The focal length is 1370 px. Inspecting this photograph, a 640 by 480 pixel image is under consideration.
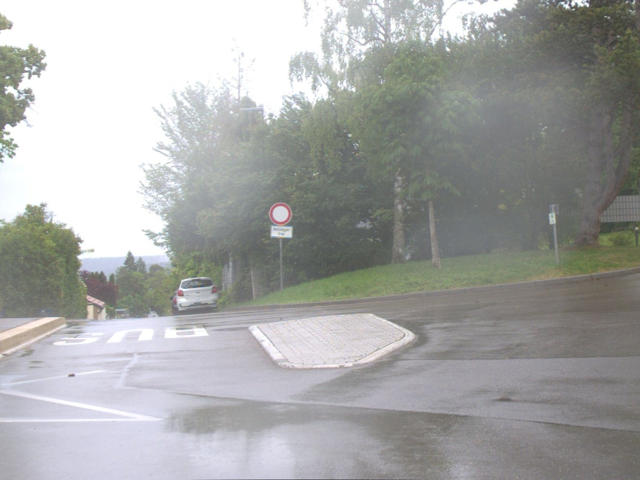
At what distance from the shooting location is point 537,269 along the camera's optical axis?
30.4 meters

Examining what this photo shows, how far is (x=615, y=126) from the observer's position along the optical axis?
36.4 m

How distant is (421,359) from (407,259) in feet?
75.3

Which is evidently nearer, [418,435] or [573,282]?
[418,435]

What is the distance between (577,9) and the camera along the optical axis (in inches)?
1307

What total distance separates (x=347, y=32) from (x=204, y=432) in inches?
1191

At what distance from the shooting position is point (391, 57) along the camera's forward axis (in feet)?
119

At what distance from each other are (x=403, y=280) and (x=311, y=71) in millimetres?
9036

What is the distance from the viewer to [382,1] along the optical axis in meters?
37.5

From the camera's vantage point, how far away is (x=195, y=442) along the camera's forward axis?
9212mm

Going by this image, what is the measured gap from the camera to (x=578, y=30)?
39.3 m

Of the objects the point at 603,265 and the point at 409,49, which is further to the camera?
the point at 409,49

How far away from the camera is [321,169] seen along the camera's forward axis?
3977cm

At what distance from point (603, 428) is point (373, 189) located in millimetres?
32193

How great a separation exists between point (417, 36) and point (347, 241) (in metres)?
6.58

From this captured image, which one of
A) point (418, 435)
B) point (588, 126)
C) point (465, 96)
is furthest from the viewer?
point (588, 126)

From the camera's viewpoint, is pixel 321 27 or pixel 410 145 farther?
pixel 321 27

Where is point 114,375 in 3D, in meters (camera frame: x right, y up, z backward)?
(-2.11, -1.38, -13.98)

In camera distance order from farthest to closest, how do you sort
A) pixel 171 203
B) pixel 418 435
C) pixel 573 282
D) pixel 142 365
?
pixel 171 203 > pixel 573 282 > pixel 142 365 > pixel 418 435

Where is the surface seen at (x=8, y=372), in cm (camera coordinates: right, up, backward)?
(-336, -142, -1472)

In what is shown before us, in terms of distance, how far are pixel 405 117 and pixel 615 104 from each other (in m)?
7.16

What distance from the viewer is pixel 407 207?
122 ft

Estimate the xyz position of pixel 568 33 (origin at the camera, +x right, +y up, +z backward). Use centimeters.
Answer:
(633, 523, -3497)
